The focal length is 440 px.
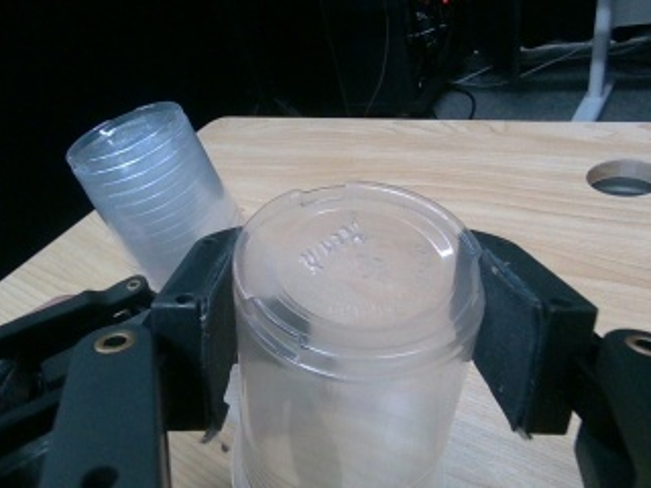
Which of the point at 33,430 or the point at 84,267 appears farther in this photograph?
the point at 84,267

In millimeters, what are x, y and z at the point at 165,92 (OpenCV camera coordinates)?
(-484, -460, 1317)

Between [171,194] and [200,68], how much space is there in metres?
1.406

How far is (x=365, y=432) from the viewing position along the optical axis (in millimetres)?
83

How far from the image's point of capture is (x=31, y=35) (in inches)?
38.43

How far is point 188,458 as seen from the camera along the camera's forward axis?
0.262m

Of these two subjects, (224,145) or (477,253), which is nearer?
(477,253)

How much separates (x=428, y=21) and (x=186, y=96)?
1001mm

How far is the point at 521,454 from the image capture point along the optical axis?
0.218 metres

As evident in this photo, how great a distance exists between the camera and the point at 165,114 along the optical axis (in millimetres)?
174

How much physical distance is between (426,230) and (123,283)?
123mm

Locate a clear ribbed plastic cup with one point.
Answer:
[354,336]

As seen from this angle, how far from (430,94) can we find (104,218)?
1.759 metres

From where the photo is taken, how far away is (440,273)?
0.089 meters

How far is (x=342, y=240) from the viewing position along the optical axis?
0.309 feet

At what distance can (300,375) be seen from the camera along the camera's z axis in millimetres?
78

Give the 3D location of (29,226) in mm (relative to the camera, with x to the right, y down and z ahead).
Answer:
(-723, -42, 1045)

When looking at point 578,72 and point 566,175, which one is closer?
point 566,175
